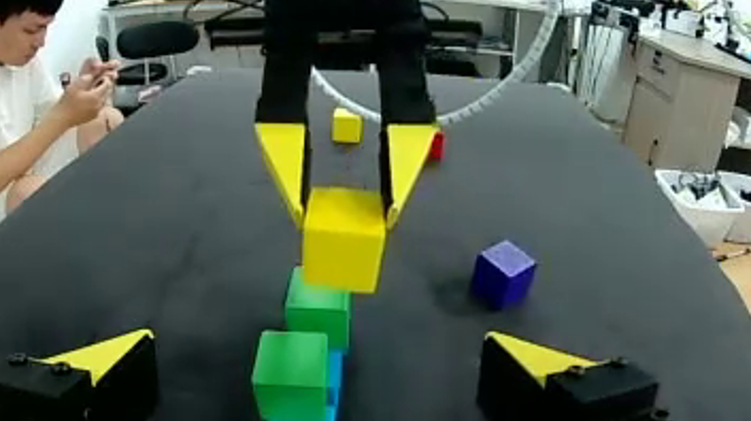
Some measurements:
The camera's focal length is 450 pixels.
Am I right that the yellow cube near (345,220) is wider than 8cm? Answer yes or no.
No.
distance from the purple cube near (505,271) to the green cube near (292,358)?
15.6cm.
